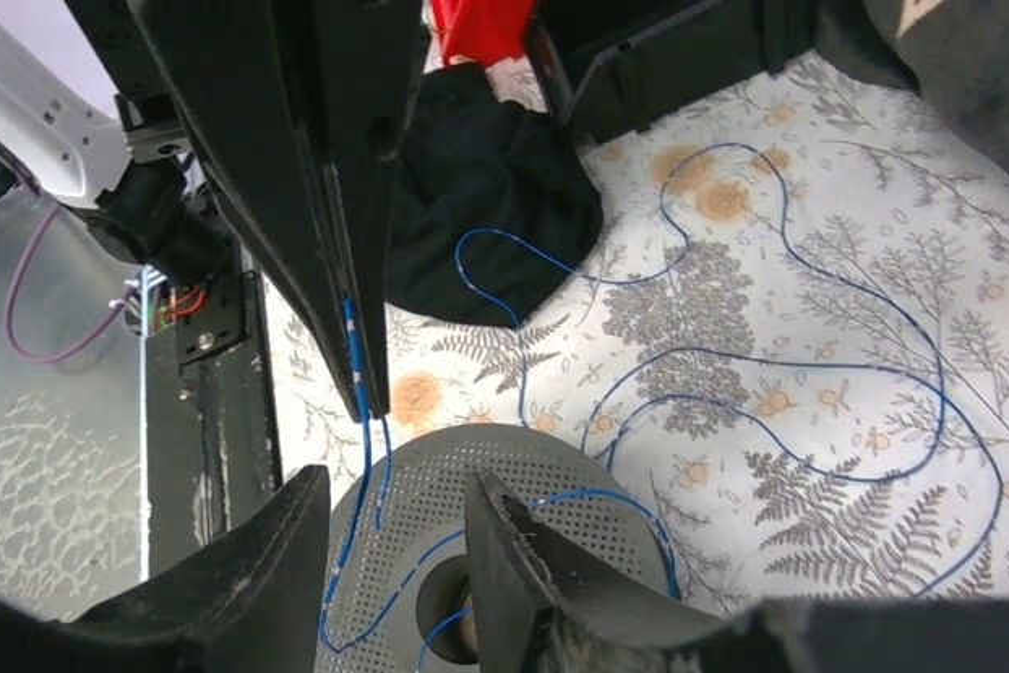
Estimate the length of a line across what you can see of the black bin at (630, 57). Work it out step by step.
Real span ≈ 16.0 cm
Edges: (536, 71), (776, 71)
Span in pixels = 776 - 536 = 240 px
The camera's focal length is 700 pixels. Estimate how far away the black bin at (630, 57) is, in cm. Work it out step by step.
Depth = focal length * real span / span in pixels = 700 * 16.0 / 240 = 46.7 cm
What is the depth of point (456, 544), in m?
0.374
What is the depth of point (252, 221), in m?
0.150
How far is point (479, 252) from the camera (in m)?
0.476
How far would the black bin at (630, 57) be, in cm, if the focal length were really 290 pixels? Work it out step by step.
Depth = focal length * real span / span in pixels = 290 * 16.0 / 240 = 19.3 cm
